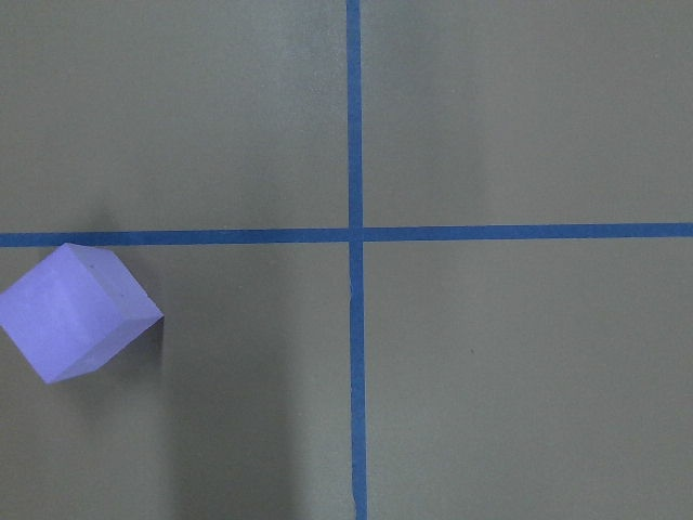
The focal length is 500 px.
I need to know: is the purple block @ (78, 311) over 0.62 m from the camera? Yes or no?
no

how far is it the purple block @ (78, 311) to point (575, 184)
0.340 m

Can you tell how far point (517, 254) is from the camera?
0.358 m

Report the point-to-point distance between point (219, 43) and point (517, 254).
0.264 m

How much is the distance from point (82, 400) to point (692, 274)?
0.444 m

